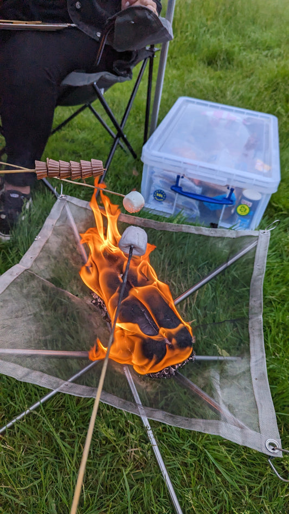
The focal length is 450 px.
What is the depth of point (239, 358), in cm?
77.5
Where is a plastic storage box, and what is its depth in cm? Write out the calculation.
Pixel: (212, 165)
Edge pixels: (143, 166), (279, 162)
Apparent size = √((279 − 143)² + (166 − 162)²) = 136 px
True size ≈ 38.0 cm
Distance = focal length × true size ÷ apparent size = 450 × 38.0 ÷ 136 = 125.7 cm
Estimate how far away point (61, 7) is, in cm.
104.5
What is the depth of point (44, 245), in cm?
89.7
